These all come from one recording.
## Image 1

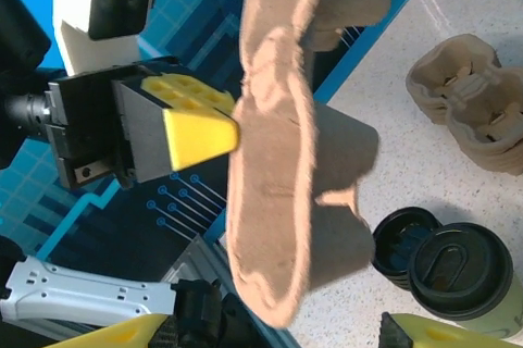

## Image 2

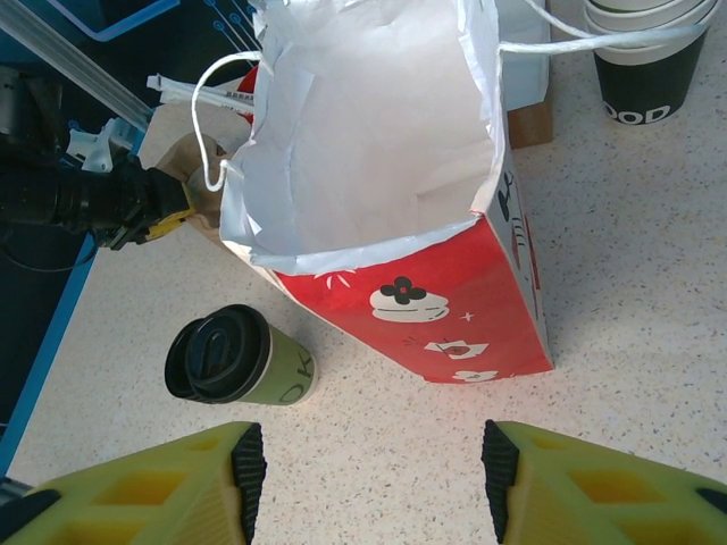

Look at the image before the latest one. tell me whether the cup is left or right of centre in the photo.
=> right
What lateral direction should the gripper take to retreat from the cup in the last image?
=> right
